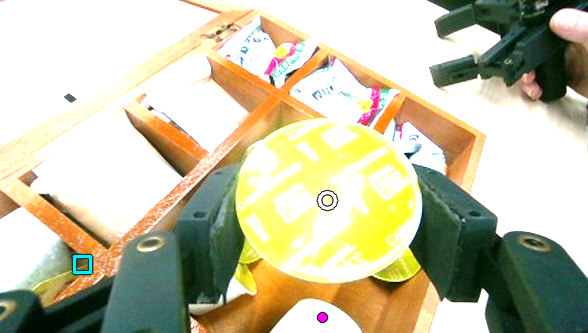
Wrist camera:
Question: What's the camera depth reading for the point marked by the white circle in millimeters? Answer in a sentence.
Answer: That's 86 millimeters.

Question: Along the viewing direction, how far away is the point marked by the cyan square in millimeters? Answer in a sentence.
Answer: The point marked by the cyan square sits about 134 millimeters away.

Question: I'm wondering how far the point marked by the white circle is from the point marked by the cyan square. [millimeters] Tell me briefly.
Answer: Estimated: 120 millimeters.

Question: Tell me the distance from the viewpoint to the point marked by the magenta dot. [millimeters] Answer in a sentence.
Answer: It's about 134 millimeters away.

